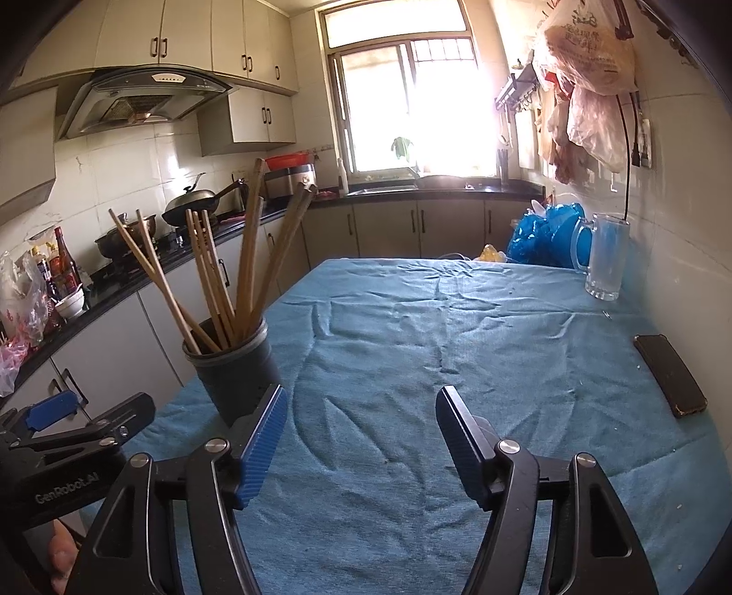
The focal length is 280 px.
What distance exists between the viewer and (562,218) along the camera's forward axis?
0.588 m

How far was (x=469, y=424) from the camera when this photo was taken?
0.085 metres

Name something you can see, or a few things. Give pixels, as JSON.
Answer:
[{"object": "clear glass mug", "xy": [604, 259]}, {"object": "dark phone", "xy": [670, 375]}]

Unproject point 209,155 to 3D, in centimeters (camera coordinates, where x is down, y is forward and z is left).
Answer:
(-106.2, 143.9, 99.8)

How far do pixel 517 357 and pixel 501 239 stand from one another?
4.163ft

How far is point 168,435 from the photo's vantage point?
238mm

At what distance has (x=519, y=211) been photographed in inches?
48.56

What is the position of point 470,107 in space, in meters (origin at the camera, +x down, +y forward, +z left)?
(-1.490, 1.482, -0.784)

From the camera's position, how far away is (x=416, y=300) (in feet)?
1.498

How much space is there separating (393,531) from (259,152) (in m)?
2.405

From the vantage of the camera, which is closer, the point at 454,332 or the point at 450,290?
the point at 454,332

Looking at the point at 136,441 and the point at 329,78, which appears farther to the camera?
the point at 329,78

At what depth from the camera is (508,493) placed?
0.174ft

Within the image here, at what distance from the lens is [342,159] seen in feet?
6.452

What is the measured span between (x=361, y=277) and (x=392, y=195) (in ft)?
3.463

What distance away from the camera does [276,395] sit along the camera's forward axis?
0.106m

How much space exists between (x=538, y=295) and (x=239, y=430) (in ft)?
1.626

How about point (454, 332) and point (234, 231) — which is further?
point (234, 231)
